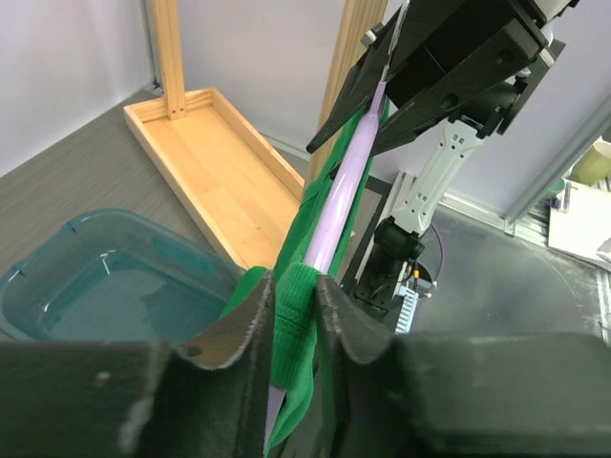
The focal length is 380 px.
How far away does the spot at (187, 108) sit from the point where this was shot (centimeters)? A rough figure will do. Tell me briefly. That's 96cm.
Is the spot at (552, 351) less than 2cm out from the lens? No.
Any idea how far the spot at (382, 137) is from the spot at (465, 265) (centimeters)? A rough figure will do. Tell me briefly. Just about 67cm.
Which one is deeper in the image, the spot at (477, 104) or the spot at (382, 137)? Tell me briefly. The spot at (477, 104) is further.
